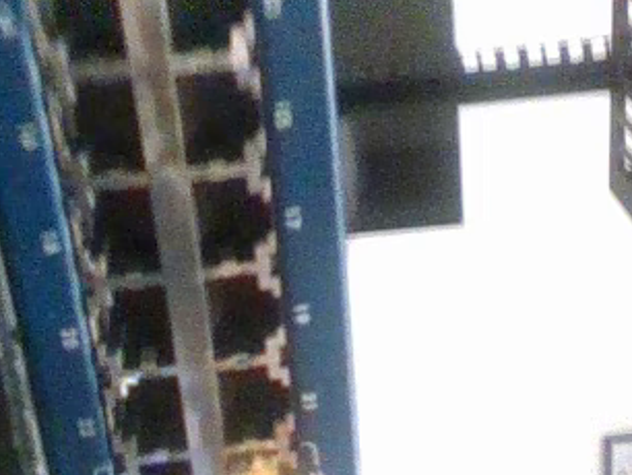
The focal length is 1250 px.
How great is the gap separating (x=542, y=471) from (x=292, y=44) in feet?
10.409

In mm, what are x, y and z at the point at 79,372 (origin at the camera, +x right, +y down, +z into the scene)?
(-33, 19, 178)

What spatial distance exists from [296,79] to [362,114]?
739 mm

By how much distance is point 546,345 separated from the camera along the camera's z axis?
3.051 meters

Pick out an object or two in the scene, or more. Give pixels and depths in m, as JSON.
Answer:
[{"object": "blue switch", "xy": [312, 131], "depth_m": 0.167}]

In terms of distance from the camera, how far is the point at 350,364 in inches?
7.15

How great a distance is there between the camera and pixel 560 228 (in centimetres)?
292.1

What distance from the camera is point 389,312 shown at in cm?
300.4

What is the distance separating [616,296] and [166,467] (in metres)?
2.907

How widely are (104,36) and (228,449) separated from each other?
6.4 cm

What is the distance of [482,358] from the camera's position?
3064 millimetres

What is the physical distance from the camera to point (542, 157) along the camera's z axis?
112.27 inches

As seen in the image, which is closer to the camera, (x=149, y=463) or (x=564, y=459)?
(x=149, y=463)

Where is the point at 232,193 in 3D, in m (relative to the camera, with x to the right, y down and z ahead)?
(-0.011, -0.006, 0.170)

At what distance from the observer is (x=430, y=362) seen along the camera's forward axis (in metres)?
3.066

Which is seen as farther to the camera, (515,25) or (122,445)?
(515,25)

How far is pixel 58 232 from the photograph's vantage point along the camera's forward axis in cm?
16.9

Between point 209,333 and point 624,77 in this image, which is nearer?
point 209,333
